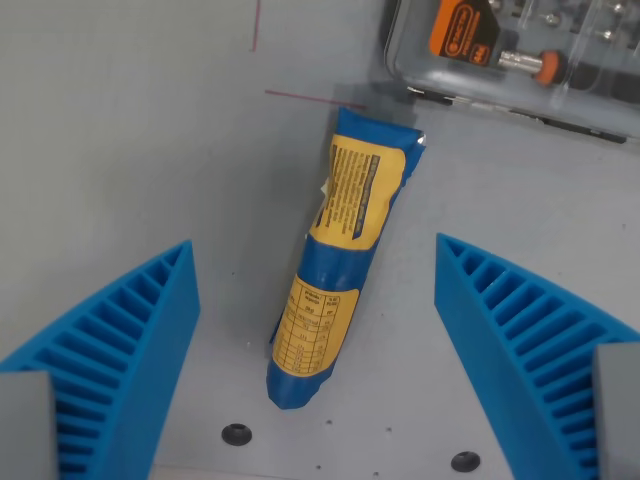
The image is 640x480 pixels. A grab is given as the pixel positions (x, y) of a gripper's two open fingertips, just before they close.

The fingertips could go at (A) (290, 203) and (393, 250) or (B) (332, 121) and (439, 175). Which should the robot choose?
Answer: A

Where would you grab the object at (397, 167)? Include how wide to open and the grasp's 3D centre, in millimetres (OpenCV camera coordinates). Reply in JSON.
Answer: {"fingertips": [[277, 243], [383, 272]], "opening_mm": 55, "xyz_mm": [4, 6, 297]}

